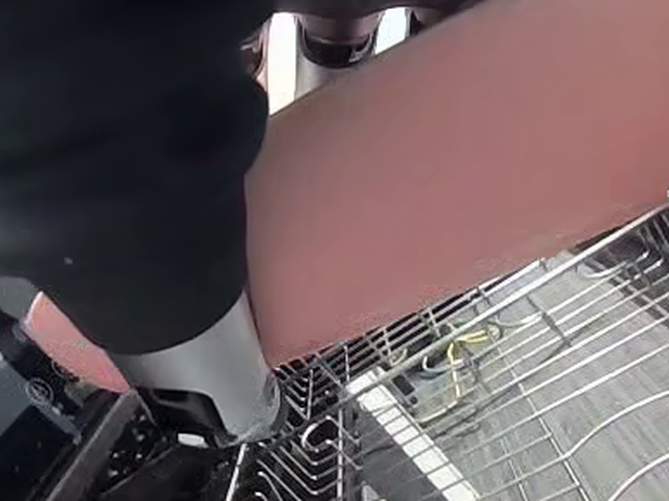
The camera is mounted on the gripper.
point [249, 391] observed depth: 9.6 centimeters
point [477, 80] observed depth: 9.3 centimeters
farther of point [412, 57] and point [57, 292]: point [412, 57]
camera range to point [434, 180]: 9.2 centimeters
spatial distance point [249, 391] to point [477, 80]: 6.5 centimeters
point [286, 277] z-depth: 9.0 centimeters
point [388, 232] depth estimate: 9.2 centimeters
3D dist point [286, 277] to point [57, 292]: 3.8 centimeters
